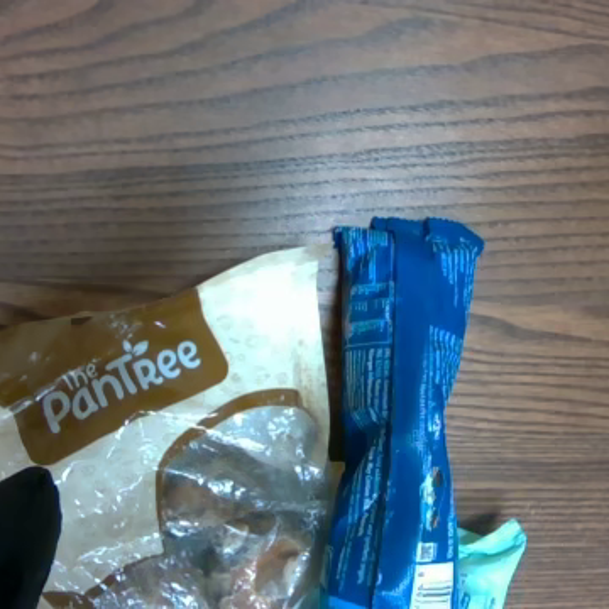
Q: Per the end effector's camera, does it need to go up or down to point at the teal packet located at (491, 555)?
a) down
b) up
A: a
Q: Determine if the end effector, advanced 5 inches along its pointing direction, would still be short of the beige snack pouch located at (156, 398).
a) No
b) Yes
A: a
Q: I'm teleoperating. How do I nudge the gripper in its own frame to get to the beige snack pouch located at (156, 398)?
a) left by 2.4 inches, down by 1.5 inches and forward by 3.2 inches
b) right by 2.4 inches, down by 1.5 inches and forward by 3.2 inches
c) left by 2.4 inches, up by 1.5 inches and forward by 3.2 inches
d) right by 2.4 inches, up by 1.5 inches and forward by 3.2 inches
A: a
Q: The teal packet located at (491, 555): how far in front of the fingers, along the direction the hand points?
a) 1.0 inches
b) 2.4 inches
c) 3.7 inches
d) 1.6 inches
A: c
